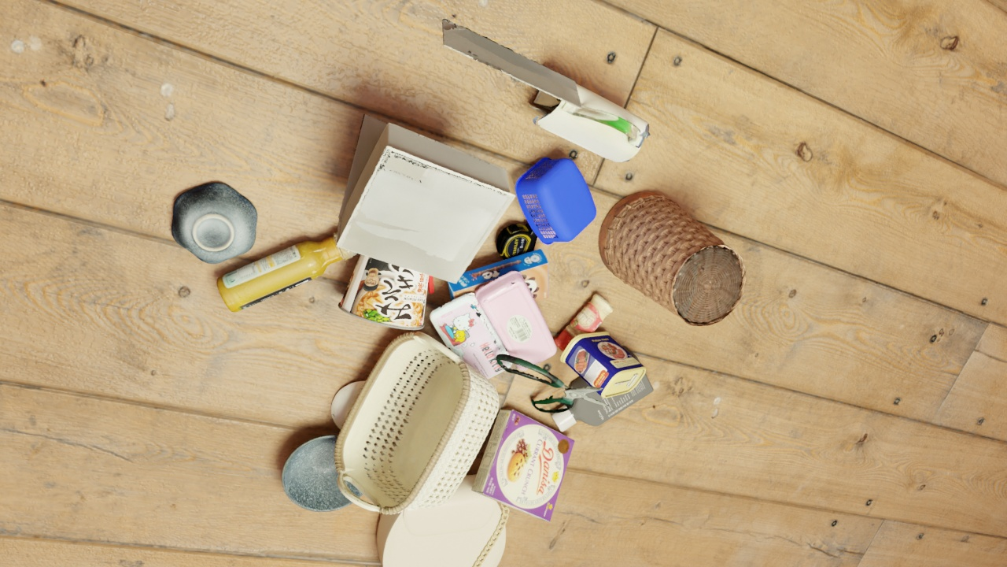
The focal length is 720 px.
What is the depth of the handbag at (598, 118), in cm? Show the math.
Endpoints: (552, 98), (642, 145)
True size ≈ 13.7 cm
Apparent size = √((642 − 552)² + (145 − 98)²) = 102 px
Depth = focal length × true size ÷ apparent size = 720 × 13.7 ÷ 102 = 96.7 cm
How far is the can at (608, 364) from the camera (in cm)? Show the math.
Endpoints: (572, 338), (632, 390)
True size ≈ 12.6 cm
Apparent size = √((632 − 572)² + (390 − 338)²) = 79 px
Depth = focal length × true size ÷ apparent size = 720 × 12.6 ÷ 79 = 114.8 cm
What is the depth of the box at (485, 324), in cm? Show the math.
Endpoints: (446, 346), (536, 302)
True size ≈ 15.2 cm
Apparent size = √((536 − 446)² + (346 − 302)²) = 100 px
Depth = focal length × true size ÷ apparent size = 720 × 15.2 ÷ 100 = 109.4 cm
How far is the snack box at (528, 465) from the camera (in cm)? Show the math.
Endpoints: (541, 422), (509, 507)
True size ≈ 15.0 cm
Apparent size = √((541 − 509)² + (507 − 422)²) = 91 px
Depth = focal length × true size ÷ apparent size = 720 × 15.0 ÷ 91 = 118.7 cm
